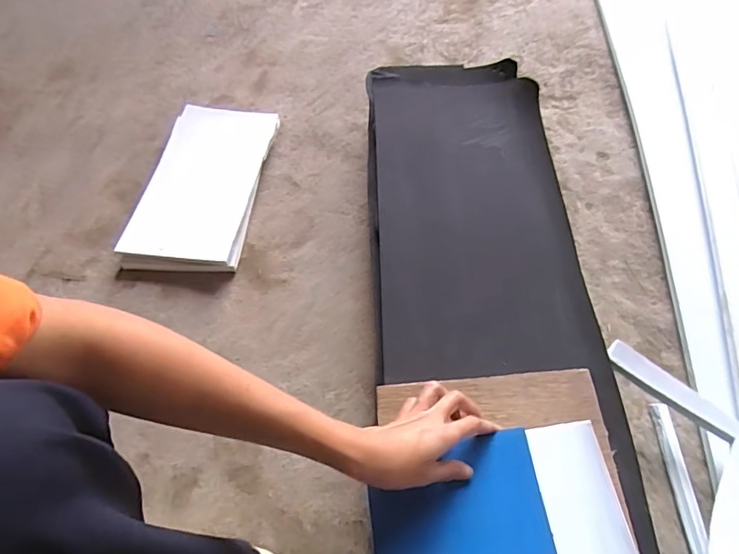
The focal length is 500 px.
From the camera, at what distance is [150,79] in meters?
0.919

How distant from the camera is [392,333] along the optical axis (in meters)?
0.597

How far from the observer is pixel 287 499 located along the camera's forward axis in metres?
0.542

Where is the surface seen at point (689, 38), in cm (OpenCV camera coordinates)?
(58.7, -43.7, 86.1)

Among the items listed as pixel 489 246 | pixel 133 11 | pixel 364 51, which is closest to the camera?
pixel 489 246

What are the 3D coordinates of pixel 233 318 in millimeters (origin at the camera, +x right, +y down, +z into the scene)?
(-174, 54, 663)

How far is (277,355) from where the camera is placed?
2.073ft

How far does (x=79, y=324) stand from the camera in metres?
0.324

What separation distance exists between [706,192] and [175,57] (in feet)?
3.026

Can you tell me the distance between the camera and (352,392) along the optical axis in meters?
0.600

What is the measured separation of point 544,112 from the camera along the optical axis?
80.8 centimetres

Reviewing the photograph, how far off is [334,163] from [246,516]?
50.5 centimetres

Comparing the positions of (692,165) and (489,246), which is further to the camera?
(692,165)

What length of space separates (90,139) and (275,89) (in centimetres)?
30.4

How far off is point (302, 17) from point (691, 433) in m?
0.974

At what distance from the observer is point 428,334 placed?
581mm

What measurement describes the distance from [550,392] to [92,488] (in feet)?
1.341

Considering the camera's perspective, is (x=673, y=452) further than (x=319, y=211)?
No

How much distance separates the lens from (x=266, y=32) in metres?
0.971

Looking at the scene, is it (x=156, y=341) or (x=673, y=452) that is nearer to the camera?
(x=156, y=341)

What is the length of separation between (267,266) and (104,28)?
70.7 cm

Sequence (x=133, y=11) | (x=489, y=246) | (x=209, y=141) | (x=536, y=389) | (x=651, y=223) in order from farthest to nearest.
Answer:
1. (x=133, y=11)
2. (x=209, y=141)
3. (x=651, y=223)
4. (x=489, y=246)
5. (x=536, y=389)

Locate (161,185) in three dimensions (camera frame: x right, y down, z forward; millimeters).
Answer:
(-298, -133, 750)
